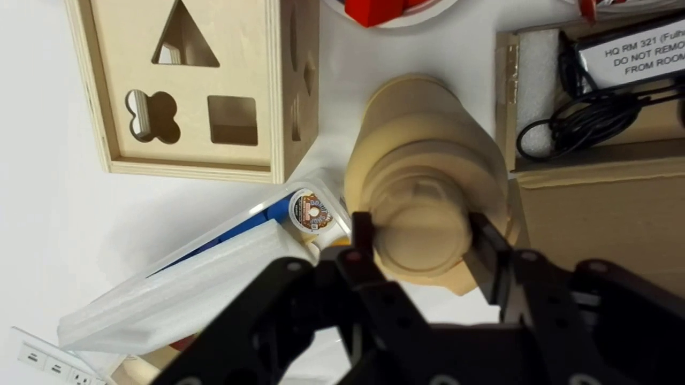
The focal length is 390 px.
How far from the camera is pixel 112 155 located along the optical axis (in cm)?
29.7

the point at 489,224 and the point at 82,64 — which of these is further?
the point at 82,64

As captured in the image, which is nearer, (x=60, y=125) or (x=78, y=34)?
(x=78, y=34)

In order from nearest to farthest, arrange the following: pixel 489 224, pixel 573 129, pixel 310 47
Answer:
pixel 489 224 < pixel 310 47 < pixel 573 129

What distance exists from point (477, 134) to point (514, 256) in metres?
0.089

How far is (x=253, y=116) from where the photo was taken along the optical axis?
0.296 meters

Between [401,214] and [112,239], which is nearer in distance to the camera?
[401,214]

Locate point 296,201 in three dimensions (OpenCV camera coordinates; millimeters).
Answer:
(-49, 7, 396)

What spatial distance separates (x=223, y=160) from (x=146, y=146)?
2.37 inches

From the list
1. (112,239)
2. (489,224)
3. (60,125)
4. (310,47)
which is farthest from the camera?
(112,239)

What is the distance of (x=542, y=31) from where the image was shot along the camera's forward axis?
1.109 ft

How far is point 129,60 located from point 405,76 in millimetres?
230

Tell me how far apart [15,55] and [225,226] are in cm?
28.9

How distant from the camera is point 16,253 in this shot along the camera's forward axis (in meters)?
0.535

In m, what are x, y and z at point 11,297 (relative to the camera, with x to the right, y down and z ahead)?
(-0.485, 0.151, 0.573)

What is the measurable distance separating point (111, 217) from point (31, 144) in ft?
0.391

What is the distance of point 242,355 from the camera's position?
85 millimetres

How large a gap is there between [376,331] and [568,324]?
0.141 ft

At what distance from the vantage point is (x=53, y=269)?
0.540 m

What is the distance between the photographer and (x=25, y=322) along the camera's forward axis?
23.28 inches

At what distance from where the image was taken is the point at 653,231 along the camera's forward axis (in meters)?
0.336

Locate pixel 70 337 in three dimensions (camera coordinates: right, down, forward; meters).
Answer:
(-0.272, 0.142, 0.389)

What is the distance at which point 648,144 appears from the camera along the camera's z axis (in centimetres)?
37.7
